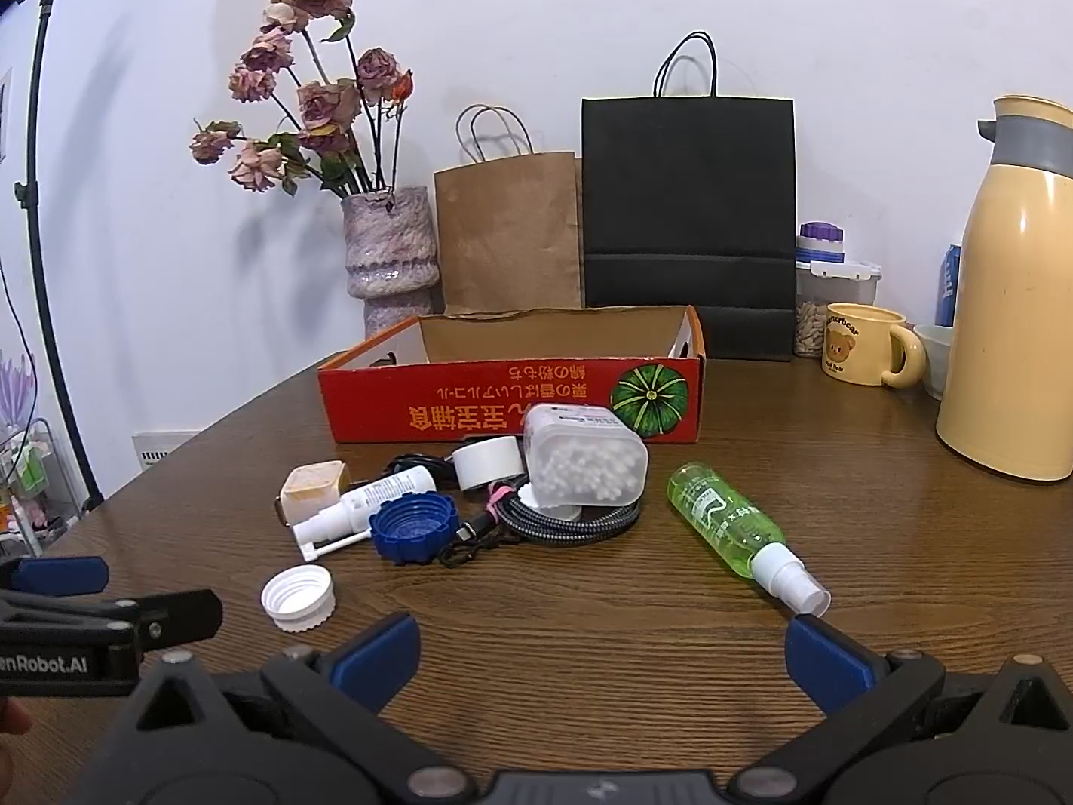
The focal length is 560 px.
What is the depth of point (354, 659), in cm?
9.7
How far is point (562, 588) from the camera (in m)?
0.286
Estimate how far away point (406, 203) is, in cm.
63.8
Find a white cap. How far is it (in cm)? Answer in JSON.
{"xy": [777, 568], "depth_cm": 25.6}
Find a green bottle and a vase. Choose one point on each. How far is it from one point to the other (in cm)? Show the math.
Green bottle: pixel (743, 534), depth ~ 27.5 cm
Vase: pixel (387, 228), depth ~ 63.8 cm
Offset in the image plane ~ 50.5 cm
Depth offset = 63.8 - 27.5 = 36.3 cm
Distance = sqrt(offset in the image plane**2 + depth offset**2) = sqrt(50.5**2 + 36.3**2) = 62.2 cm
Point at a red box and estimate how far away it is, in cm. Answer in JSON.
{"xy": [437, 378], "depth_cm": 42.8}
